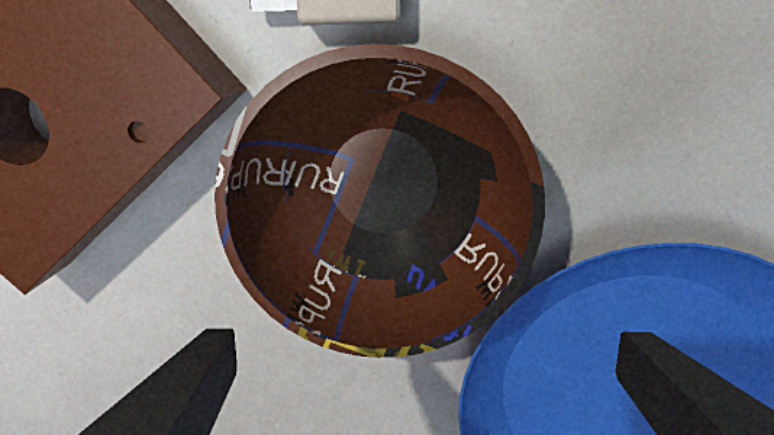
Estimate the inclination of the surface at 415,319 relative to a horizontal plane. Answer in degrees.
71°.
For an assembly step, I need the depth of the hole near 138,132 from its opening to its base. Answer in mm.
3 mm.
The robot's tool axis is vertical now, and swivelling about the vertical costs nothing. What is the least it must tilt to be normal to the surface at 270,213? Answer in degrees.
54°.
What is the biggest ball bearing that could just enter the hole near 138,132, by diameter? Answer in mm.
8 mm.
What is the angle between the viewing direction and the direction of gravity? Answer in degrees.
20°.
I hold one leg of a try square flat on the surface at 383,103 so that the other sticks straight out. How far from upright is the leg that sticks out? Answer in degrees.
40°.
